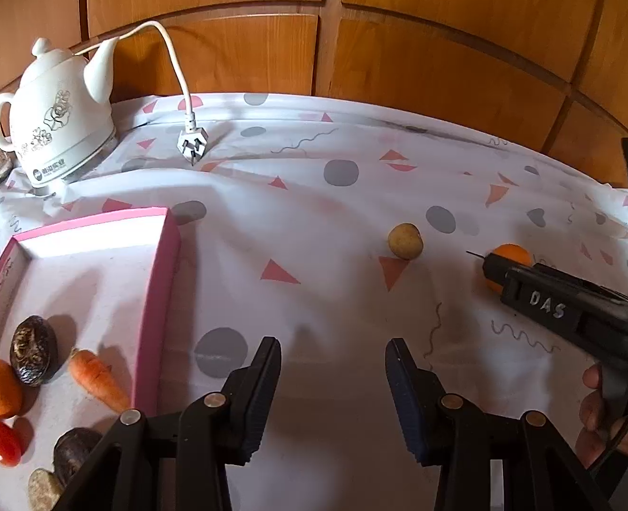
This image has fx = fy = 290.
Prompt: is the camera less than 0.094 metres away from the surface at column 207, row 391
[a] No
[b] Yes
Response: [a]

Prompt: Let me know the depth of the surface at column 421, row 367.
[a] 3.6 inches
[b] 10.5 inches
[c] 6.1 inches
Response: [c]

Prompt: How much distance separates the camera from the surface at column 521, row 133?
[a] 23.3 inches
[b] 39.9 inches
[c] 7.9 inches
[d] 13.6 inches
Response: [d]

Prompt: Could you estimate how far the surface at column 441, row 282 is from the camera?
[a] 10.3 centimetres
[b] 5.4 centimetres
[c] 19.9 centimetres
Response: [c]

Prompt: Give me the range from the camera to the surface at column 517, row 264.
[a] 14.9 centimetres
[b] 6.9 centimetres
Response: [a]

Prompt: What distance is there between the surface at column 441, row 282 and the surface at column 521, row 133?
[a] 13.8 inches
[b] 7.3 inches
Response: [a]

